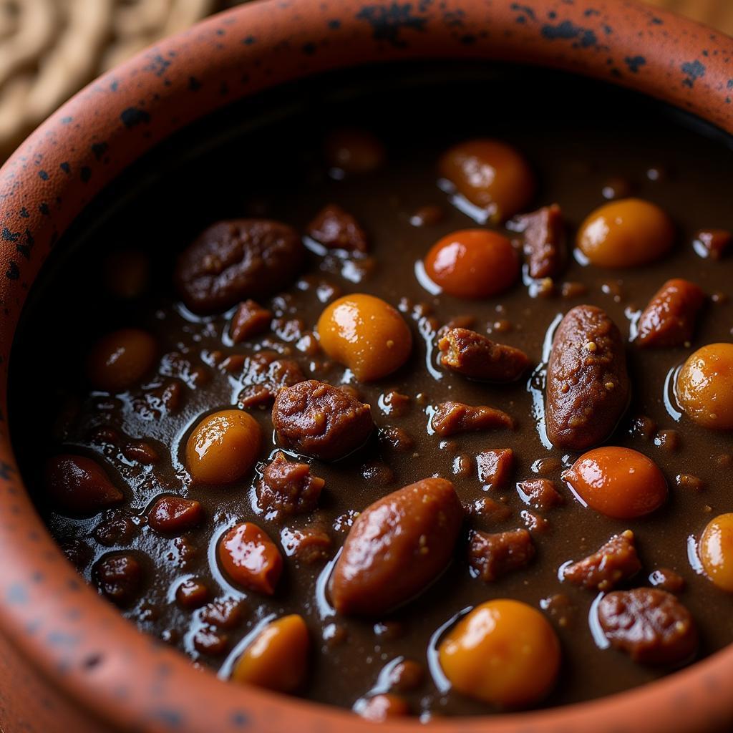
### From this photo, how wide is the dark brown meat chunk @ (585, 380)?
1.1 centimetres.

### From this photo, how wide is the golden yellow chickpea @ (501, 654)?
1.4 centimetres.

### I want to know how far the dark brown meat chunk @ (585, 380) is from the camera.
20.4 centimetres.

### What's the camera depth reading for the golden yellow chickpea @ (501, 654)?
18.3 centimetres.

